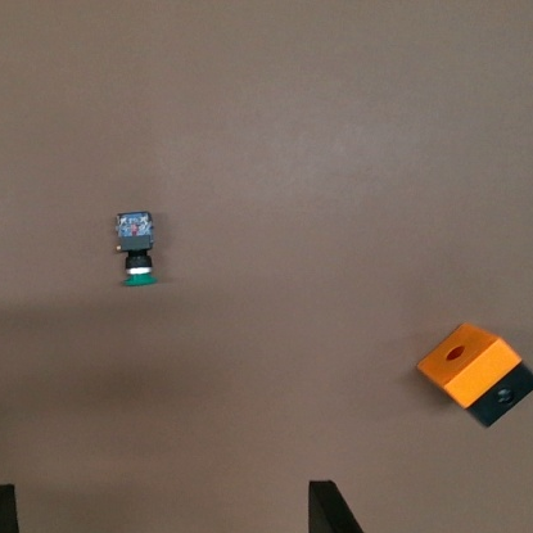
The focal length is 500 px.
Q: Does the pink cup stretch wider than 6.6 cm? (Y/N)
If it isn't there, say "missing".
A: missing
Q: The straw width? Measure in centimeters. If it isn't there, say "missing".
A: missing
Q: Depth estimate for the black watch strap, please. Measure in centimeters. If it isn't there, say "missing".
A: missing
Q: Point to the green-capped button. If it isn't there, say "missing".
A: column 136, row 245
